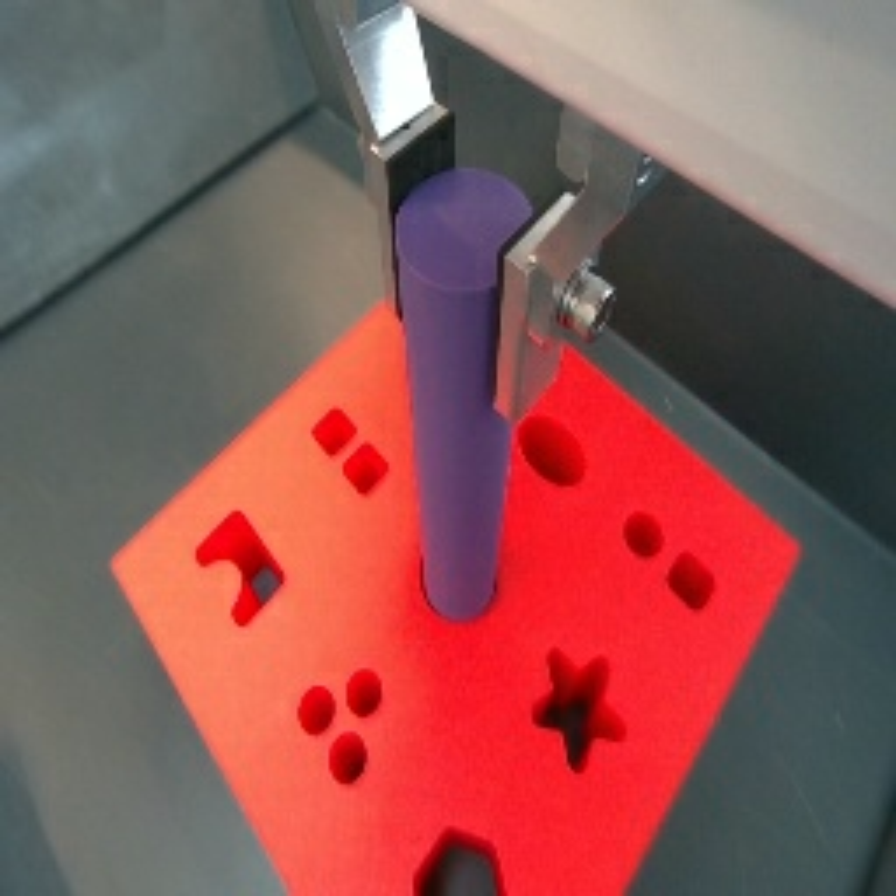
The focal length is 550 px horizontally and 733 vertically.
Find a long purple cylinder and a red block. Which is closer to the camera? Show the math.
Long purple cylinder: pixel (453, 229), depth ≈ 12.3 cm
Red block: pixel (362, 733), depth ≈ 21.9 cm
Depths: 12.3 < 21.9
Closer to the camera: long purple cylinder
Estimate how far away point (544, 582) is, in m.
0.24
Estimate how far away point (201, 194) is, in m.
0.44
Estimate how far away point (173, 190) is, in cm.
43.0
